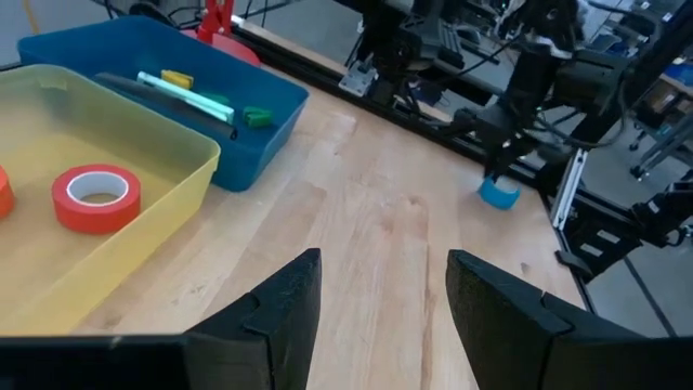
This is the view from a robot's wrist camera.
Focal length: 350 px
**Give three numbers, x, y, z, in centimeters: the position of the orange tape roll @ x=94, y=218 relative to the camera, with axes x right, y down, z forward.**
(-20.1, 1.5, 27.4)

